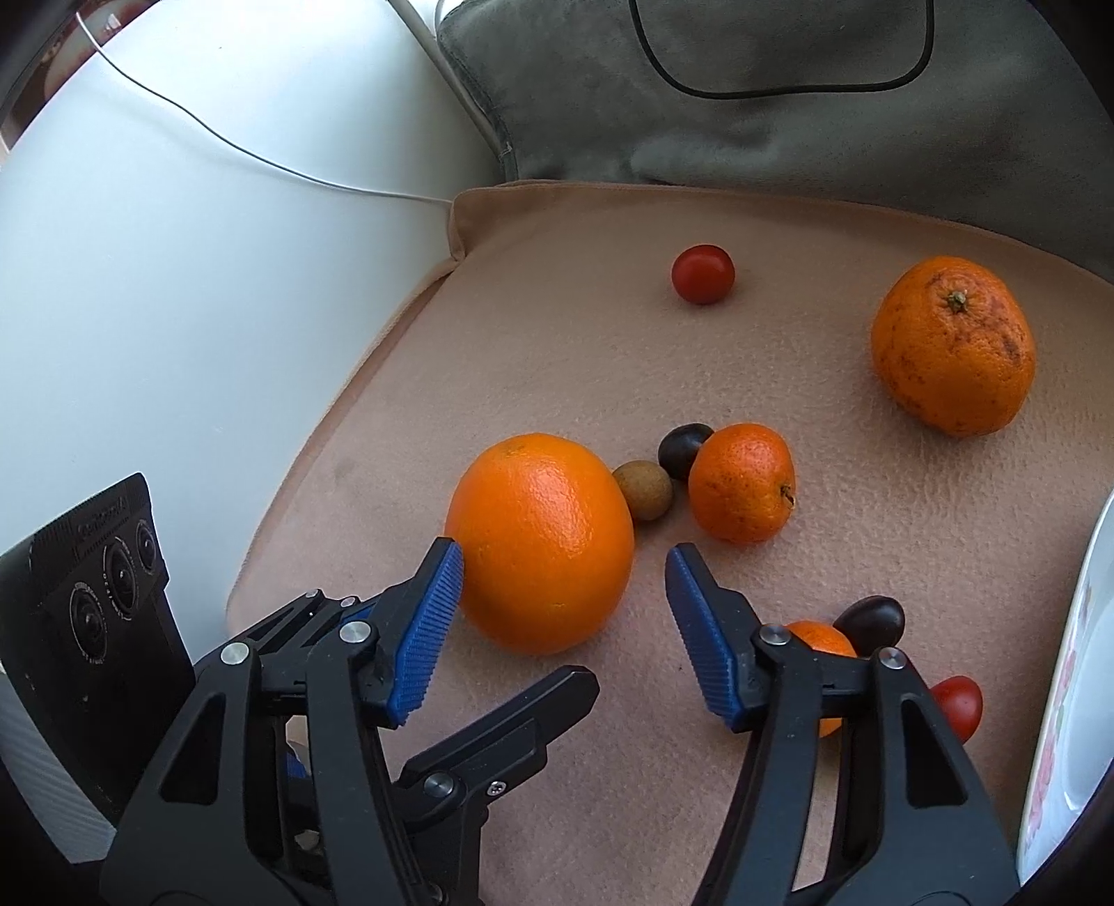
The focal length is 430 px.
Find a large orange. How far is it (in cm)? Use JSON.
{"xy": [539, 517], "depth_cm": 11.9}
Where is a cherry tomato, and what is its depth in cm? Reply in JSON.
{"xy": [702, 272], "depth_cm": 19.2}
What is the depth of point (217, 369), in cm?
22.2
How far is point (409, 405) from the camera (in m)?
0.267
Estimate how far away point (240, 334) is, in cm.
23.0
